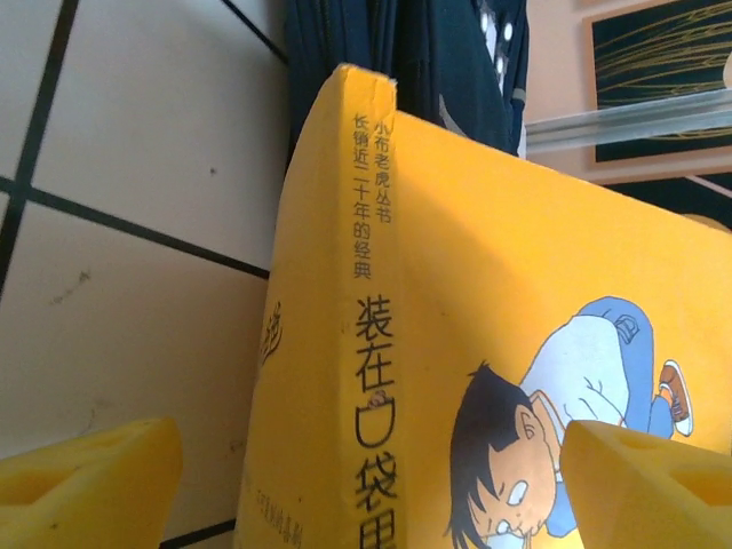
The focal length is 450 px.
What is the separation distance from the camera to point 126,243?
13.9 cm

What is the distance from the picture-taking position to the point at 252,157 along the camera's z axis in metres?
0.188

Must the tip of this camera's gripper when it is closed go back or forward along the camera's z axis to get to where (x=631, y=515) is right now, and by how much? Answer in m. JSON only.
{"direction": "back", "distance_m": 0.022}

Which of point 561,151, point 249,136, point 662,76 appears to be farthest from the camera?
point 561,151

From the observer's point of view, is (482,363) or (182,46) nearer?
(482,363)

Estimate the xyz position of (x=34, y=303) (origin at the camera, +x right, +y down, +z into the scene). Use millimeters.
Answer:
(-86, 7, 116)

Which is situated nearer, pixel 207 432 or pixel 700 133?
pixel 207 432

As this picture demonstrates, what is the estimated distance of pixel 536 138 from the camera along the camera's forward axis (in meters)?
0.818

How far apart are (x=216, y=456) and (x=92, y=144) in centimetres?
11.5

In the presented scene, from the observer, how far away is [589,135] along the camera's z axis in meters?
0.785

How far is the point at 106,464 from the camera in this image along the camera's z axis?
7.0cm

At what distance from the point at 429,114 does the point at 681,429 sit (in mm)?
148

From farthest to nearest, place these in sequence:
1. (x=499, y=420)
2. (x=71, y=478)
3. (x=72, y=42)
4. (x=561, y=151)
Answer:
(x=561, y=151), (x=72, y=42), (x=499, y=420), (x=71, y=478)

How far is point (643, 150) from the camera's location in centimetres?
75.4

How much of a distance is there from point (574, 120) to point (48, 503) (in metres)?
0.887

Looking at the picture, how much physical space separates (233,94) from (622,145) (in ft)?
2.582

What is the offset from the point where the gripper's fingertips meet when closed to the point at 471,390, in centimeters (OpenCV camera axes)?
(2.2, -0.9, 0.5)

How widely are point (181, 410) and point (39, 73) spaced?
0.109 m

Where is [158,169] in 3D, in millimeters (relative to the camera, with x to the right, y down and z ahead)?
(-68, -36, 149)

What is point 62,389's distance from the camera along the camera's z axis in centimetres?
12.2

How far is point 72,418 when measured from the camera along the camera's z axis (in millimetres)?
124

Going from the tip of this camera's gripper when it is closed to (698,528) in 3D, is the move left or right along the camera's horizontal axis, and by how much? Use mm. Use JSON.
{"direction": "right", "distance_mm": 42}

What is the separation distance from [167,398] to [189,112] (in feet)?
0.328

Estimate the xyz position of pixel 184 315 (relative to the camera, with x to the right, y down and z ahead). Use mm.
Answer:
(-63, 13, 158)

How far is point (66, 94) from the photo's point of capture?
0.406ft

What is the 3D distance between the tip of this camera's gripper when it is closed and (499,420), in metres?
0.030

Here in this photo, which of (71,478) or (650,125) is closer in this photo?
(71,478)
